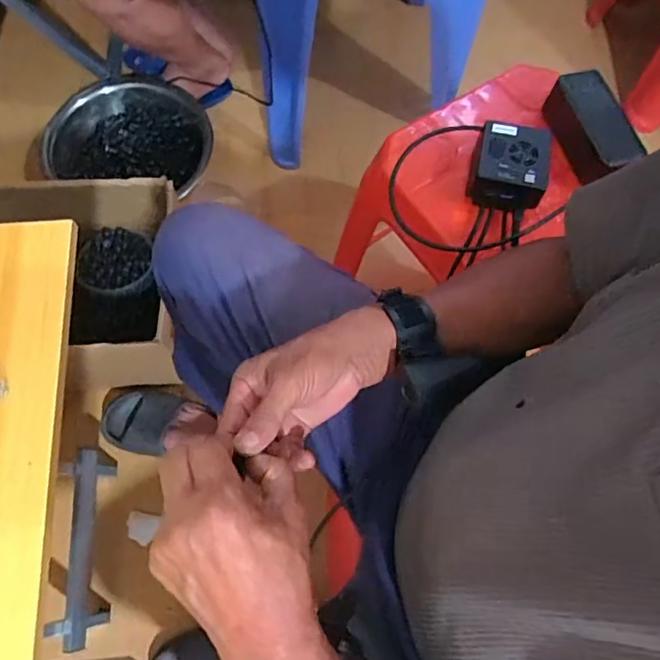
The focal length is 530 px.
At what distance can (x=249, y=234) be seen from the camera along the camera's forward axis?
53.3 cm

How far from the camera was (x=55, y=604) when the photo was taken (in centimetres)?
84.0

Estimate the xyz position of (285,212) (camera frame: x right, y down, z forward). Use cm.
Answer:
(-9.0, -23.7, 107.9)

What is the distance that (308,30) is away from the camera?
2.832 feet

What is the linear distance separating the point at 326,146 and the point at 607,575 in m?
1.015

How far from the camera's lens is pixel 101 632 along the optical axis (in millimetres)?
807

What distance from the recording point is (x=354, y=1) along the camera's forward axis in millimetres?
1223

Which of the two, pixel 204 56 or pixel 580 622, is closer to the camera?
pixel 580 622

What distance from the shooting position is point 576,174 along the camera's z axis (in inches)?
22.18

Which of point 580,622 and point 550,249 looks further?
point 550,249

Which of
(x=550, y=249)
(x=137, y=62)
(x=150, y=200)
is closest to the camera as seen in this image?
(x=550, y=249)

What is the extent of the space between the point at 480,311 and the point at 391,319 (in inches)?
3.01

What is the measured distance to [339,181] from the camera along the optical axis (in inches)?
44.27

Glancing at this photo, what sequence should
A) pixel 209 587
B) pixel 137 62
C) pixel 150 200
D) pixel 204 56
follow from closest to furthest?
pixel 209 587
pixel 150 200
pixel 204 56
pixel 137 62

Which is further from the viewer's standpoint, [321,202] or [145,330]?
[321,202]

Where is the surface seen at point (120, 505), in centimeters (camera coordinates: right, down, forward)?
(-33.9, 28.4, 86.6)

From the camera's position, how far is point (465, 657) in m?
0.327

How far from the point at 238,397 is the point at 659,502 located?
265 millimetres

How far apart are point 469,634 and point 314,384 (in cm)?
18.3

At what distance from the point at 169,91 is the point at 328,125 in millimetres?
320

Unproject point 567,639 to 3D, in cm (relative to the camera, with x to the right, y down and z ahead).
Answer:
(11.2, 14.5, 25.1)

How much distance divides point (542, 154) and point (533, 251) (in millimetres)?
142

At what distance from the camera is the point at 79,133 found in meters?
0.984
